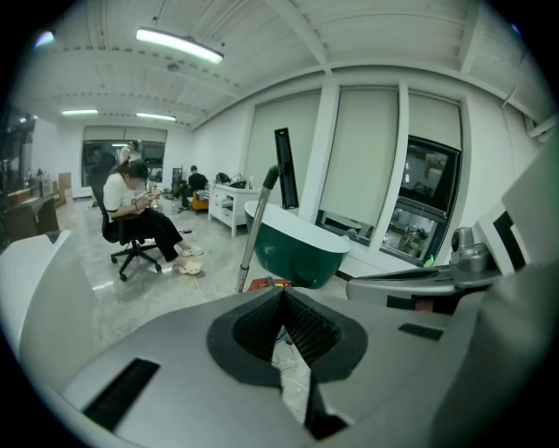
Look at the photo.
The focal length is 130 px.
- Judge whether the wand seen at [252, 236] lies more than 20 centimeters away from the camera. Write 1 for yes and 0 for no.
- 1
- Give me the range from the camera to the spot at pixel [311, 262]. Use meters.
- Its depth is about 1.144 meters.
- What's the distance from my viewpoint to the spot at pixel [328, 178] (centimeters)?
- The spot at pixel [328, 178] sits about 165.3 centimeters away.
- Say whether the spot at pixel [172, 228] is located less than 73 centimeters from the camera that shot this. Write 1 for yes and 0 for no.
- 0
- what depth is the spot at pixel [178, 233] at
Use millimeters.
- Approximately 1254 millimeters.
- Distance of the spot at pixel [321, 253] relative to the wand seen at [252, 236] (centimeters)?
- Looks like 77.1 centimeters.
